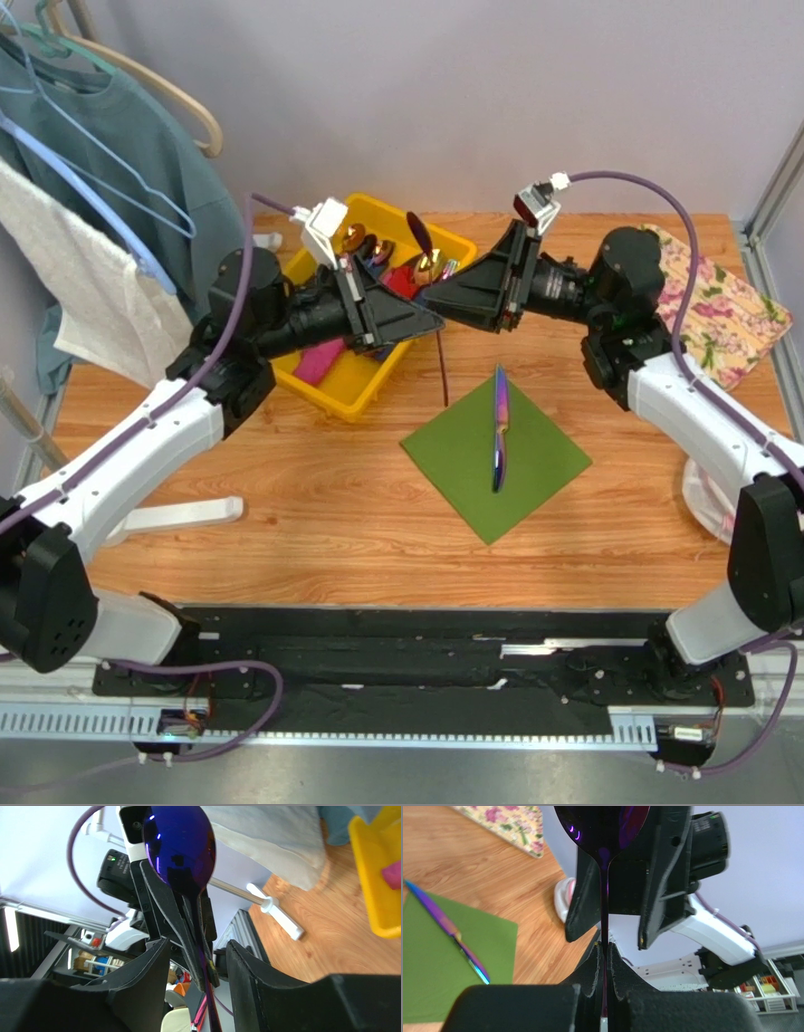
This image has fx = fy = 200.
### What distance separates the spoon at x=181, y=848 from the camera?
That's 11.8 centimeters.

### how far left or right do the fingers have to go to be in line with the spoon at x=181, y=848
0.9 centimeters left or so.

